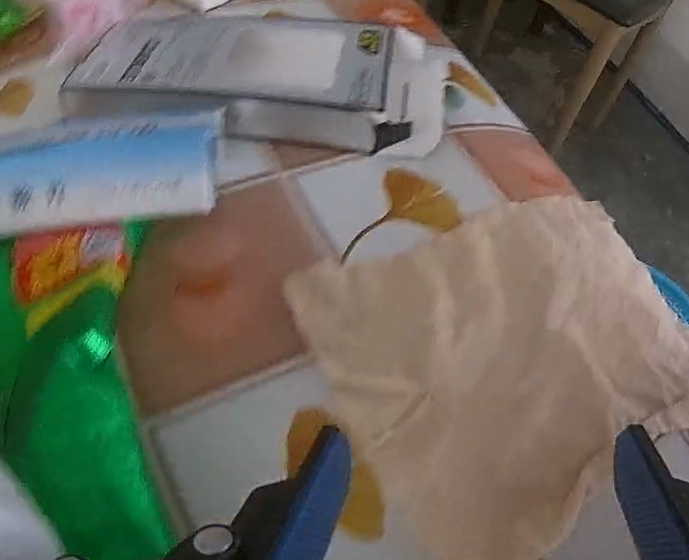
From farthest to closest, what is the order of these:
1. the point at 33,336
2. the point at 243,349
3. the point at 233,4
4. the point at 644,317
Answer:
1. the point at 233,4
2. the point at 644,317
3. the point at 243,349
4. the point at 33,336

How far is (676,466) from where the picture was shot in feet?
0.595

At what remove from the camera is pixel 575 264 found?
0.243 metres

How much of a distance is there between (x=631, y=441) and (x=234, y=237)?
0.602ft

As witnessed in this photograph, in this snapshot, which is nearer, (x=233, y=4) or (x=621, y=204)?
(x=233, y=4)

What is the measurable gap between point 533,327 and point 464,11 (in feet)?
4.393

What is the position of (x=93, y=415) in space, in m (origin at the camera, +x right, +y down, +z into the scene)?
(-0.075, 0.037, 0.139)

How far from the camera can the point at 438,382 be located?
200mm

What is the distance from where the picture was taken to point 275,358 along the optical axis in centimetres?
20.1

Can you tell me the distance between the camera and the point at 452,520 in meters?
0.168

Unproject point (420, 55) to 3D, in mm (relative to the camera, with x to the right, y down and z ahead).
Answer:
(40, -135, 297)

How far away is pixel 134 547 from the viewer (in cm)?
12.9

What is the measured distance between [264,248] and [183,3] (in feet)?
0.854

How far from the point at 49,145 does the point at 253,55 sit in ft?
0.432

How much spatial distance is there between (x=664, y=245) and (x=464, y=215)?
34.98 inches

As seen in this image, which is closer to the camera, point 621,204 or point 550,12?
point 621,204

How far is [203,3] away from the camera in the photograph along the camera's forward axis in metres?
0.355

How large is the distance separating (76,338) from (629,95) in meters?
1.486

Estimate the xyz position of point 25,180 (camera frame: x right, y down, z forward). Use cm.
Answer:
(-13.1, -4.0, 18.2)

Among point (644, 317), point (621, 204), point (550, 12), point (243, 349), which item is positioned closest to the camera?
point (243, 349)

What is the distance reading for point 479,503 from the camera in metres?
0.172

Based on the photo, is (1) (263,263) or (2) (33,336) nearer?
(2) (33,336)

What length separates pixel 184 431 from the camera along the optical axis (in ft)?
0.594
